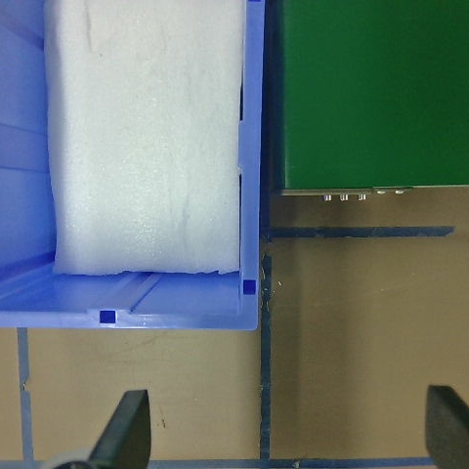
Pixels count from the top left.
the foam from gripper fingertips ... 12.7 inches
